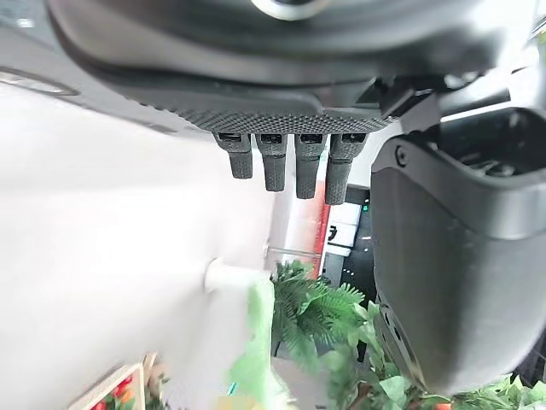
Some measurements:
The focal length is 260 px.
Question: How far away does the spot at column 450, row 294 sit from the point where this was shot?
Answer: approx. 5.6 centimeters

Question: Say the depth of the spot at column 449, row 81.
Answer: approx. 4.9 centimeters

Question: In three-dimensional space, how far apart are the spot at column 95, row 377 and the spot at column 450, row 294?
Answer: approx. 131.7 centimeters

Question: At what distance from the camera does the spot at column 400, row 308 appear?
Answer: approx. 7.8 centimeters

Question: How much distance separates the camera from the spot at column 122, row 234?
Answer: approx. 99.2 centimeters

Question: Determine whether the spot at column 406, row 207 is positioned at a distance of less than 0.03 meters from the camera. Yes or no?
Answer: no

